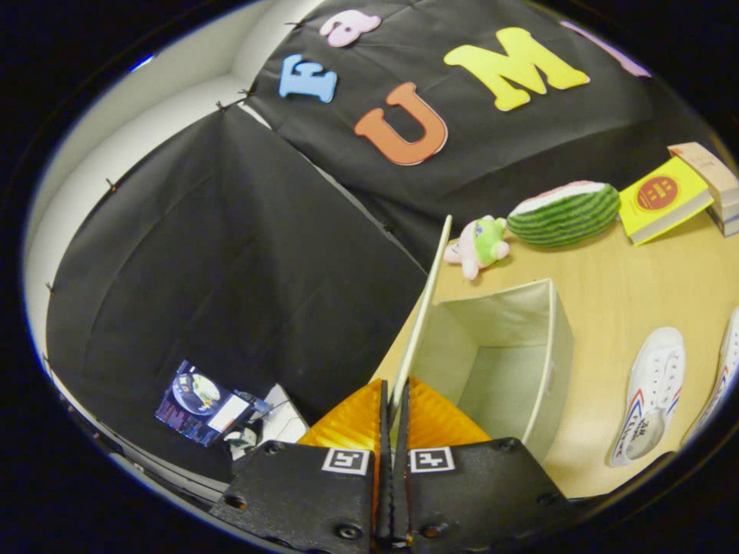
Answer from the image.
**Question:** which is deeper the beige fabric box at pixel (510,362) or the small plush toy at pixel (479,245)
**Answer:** the small plush toy

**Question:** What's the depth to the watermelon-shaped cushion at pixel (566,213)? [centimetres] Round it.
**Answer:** approximately 40 cm

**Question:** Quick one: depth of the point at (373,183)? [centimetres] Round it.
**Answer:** approximately 92 cm

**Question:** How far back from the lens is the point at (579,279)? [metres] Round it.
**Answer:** approximately 0.39 m

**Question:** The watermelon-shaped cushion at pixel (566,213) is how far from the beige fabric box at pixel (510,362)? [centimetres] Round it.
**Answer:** approximately 38 cm

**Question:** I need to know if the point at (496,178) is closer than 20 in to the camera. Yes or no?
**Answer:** no

